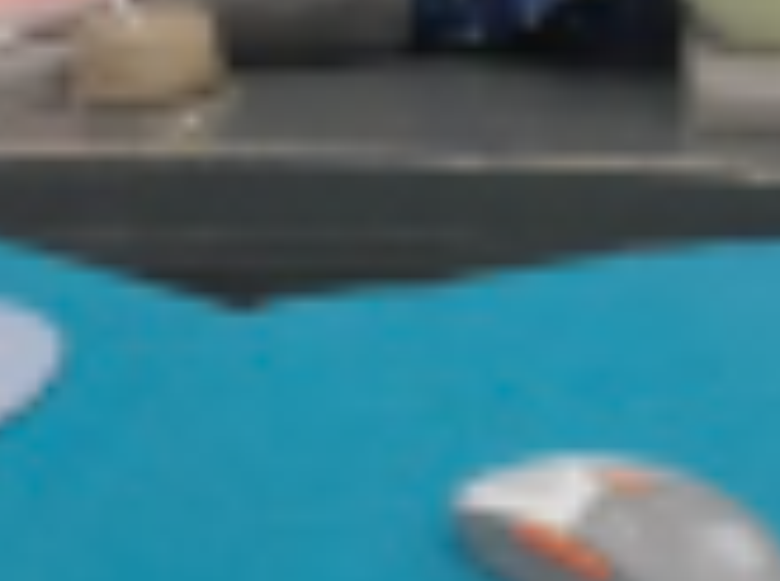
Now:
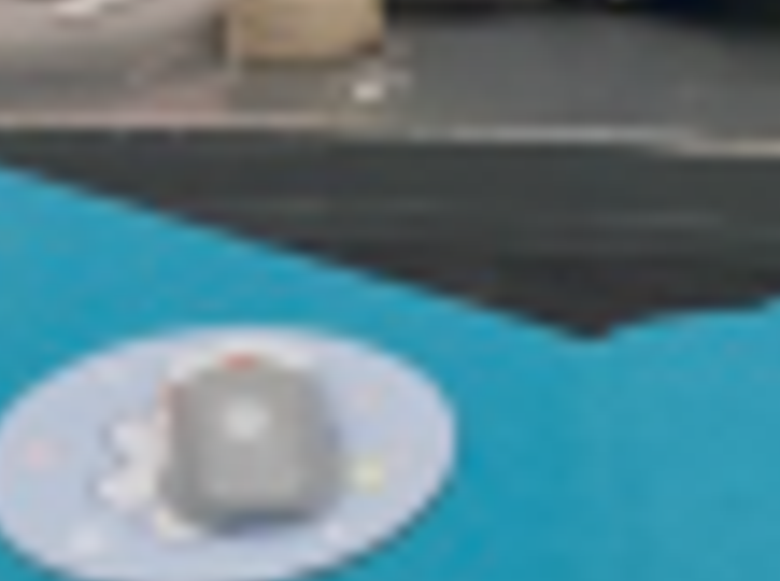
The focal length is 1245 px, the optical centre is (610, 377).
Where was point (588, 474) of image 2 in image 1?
[154, 408]
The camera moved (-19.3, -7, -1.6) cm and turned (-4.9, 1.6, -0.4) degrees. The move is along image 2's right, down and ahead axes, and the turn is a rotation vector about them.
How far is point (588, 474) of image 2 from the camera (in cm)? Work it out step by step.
Match in image 1: (154, 408)
Lens distortion: too large to triangulate
Estimated depth ≈ 50.1 cm
